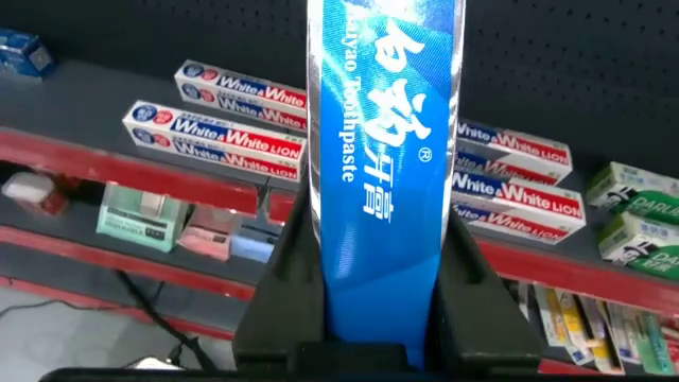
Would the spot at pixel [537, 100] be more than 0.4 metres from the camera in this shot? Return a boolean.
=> true
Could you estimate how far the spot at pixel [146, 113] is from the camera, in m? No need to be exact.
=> about 0.42 metres
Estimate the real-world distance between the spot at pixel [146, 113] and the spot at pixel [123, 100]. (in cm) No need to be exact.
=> about 11 centimetres
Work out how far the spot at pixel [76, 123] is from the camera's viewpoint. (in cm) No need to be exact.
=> about 46 centimetres
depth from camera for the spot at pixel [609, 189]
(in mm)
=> about 429 millimetres
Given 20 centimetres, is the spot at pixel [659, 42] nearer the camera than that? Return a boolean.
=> false
